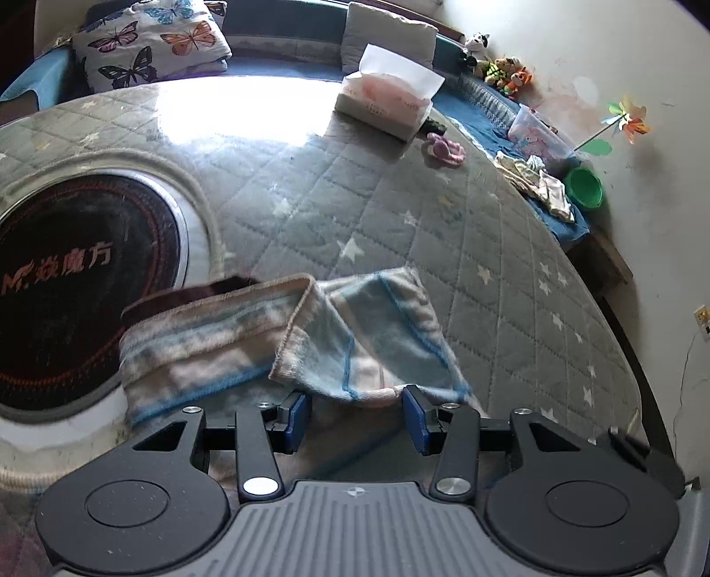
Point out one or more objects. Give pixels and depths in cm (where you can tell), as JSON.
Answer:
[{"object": "butterfly pillow", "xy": [151, 45]}, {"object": "black round hob plate", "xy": [80, 275], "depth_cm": 18.1}, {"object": "tissue box", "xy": [386, 107], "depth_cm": 39.0}, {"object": "round quilted table", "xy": [400, 213], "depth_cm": 32.7}]

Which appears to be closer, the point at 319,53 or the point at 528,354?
the point at 528,354

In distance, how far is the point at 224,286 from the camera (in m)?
0.183

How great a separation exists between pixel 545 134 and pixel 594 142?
11.26 inches

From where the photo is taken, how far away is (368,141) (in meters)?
0.392

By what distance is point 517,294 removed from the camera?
1.080 ft

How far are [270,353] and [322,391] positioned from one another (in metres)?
0.039

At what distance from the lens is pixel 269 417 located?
0.105 meters

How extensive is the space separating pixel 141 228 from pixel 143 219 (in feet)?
0.035

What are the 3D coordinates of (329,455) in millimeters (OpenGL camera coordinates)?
(-16, -77, -165)

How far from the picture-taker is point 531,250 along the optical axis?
1.291 ft

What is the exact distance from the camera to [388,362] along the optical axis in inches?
7.89

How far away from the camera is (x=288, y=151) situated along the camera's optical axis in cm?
32.3

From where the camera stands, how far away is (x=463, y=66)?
5.636 feet

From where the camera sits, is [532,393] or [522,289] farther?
[522,289]

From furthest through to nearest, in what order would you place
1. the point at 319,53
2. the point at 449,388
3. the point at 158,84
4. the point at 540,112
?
the point at 540,112
the point at 319,53
the point at 158,84
the point at 449,388

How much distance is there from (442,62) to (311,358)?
7.597ft

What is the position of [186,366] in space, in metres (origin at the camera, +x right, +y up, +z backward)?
(-0.088, -0.028, -0.151)
